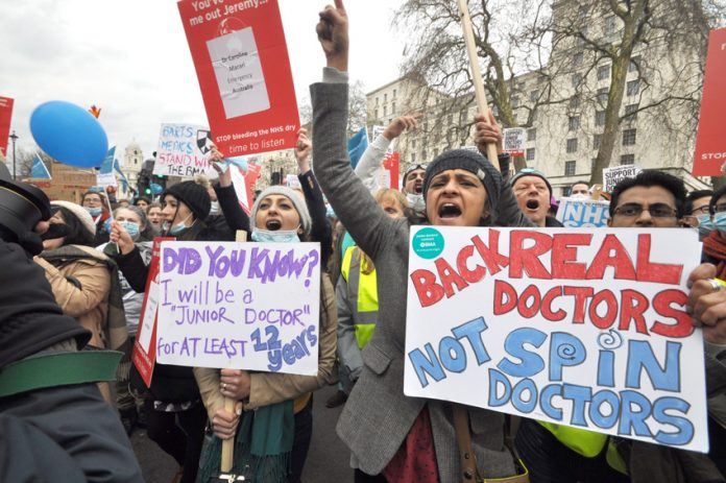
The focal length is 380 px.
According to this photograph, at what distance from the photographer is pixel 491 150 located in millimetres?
1748

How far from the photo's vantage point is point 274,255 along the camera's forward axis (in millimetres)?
1784

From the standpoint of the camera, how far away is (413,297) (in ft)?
4.49

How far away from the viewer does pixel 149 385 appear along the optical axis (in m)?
1.98

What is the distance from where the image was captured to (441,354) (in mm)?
1330

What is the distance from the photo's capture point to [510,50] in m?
14.5

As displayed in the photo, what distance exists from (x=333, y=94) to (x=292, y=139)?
99cm

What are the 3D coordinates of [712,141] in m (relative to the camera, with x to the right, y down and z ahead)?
(2.77, -0.79, 3.04)

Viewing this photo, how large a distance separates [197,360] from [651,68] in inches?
635

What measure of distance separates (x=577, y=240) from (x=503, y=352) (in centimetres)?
44

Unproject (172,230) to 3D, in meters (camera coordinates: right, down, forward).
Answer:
(-1.46, -0.09, 2.94)

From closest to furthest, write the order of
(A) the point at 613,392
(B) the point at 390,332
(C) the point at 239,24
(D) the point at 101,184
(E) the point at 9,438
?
(E) the point at 9,438 → (A) the point at 613,392 → (B) the point at 390,332 → (C) the point at 239,24 → (D) the point at 101,184

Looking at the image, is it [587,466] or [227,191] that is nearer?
[587,466]

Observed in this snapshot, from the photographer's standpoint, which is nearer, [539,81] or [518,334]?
[518,334]

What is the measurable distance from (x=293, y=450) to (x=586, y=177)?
44.9 m

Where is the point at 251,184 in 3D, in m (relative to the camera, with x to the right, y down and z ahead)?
(-2.05, -1.06, 7.09)

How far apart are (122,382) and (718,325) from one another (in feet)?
13.3

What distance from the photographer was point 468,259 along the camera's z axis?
1355 millimetres

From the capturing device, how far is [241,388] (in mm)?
1781

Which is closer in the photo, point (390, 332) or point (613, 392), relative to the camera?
point (613, 392)

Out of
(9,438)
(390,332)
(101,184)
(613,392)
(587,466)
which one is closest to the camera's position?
(9,438)

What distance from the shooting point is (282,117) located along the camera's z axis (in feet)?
7.85

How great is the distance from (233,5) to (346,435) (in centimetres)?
238
